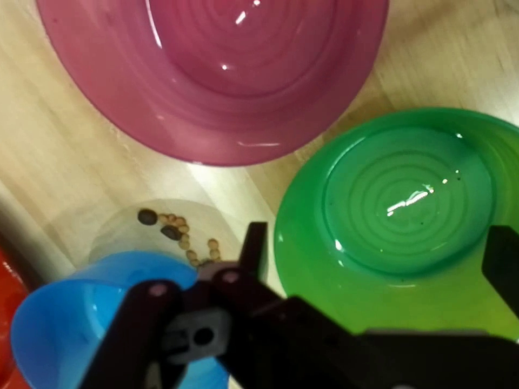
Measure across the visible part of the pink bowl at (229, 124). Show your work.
Physical size ≈ 10.3 cm
Edges: (75, 83), (363, 83)
Apparent size = 363 − 75 = 288 px
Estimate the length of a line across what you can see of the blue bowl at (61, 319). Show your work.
Physical size ≈ 9.4 cm
Edges: (20, 370), (152, 253)
Apparent size = √((152 − 20)² + (370 − 253)²) = 176 px
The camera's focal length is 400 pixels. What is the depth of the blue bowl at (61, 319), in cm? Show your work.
Distance = focal length × physical size / apparent size = 400 × 9.4 / 176 = 21.4 cm
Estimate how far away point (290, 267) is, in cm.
18.0
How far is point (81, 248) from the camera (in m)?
0.233
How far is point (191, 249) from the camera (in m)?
0.223
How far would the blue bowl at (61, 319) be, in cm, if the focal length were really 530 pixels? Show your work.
Distance = focal length × physical size / apparent size = 530 × 9.4 / 176 = 28.3 cm
